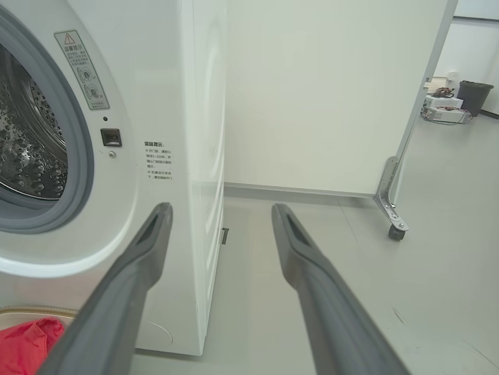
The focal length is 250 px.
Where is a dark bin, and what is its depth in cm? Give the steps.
Position in the image: (472, 95)
Opposite edges: (459, 88), (484, 102)
Span in the image = √((484 − 459)² + (102 − 88)²) = 29 px
Physical span ≈ 27.3 cm
Depth = focal length × physical span ÷ span in the image = 250 × 27.3 ÷ 29 = 235.3 cm
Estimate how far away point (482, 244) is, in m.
0.784
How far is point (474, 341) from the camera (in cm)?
51.6
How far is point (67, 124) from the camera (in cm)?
28.1
